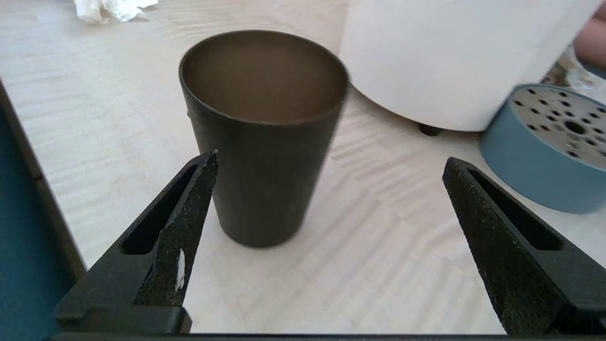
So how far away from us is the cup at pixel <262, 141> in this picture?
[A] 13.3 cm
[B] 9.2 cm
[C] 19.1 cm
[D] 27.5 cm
[A] 13.3 cm
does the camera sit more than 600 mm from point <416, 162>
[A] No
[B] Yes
[A] No
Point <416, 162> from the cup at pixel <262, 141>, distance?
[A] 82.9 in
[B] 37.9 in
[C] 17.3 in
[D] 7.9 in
[D] 7.9 in
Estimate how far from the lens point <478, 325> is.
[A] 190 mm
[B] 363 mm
[A] 190 mm
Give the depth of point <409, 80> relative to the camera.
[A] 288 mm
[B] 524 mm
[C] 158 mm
[A] 288 mm
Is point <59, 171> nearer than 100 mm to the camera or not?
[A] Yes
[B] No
[B] No
